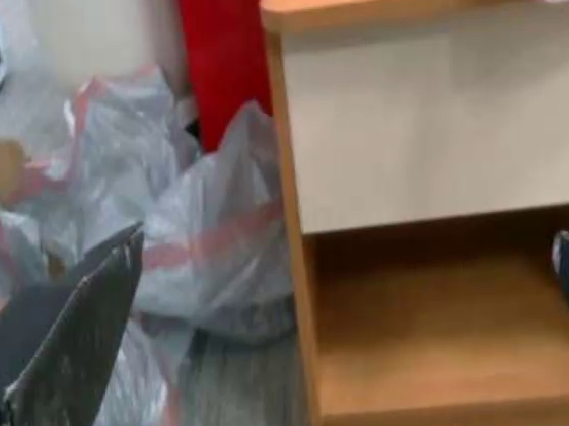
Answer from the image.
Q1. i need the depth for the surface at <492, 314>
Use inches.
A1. 25.6in.

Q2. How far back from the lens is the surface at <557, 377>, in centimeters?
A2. Maybe 57.7cm.

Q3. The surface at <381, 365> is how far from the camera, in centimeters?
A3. 62.5cm, roughly.

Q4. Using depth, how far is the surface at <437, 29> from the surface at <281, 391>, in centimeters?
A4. Looks like 46.3cm.

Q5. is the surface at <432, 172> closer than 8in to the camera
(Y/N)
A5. N

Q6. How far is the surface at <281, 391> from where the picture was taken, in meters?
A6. Roughly 0.708m.

